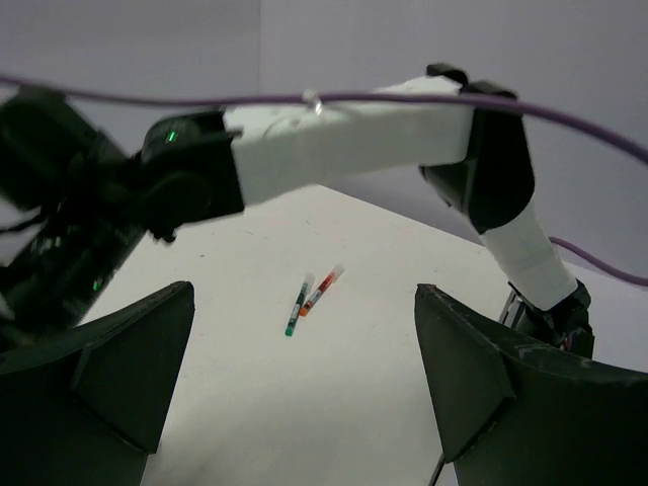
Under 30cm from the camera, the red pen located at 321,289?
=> No
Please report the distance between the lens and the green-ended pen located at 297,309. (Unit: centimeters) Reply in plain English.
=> The estimated depth of the green-ended pen located at 297,309 from the camera is 61.7cm.
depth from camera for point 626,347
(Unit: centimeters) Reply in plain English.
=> Point 626,347 appears at a camera distance of 60.8cm.
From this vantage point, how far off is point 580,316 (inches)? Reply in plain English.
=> Point 580,316 sits 19.2in from the camera.
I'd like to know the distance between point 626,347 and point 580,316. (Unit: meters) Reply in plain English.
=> distance from point 626,347 to point 580,316 is roughly 0.205m
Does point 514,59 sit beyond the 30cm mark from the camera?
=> Yes
